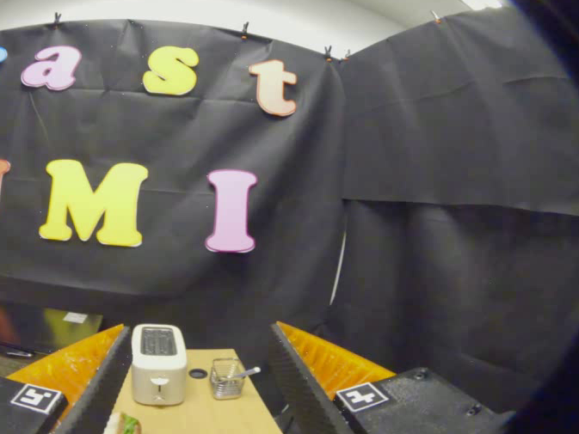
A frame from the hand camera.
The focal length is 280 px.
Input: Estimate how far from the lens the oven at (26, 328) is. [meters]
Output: 0.324
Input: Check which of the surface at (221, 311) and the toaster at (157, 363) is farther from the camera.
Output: surface at (221, 311)
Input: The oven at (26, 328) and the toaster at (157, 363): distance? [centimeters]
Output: 30.3
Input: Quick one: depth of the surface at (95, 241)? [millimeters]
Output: 709
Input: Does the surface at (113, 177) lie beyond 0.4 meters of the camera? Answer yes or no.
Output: yes
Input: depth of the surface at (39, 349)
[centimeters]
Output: 28.6
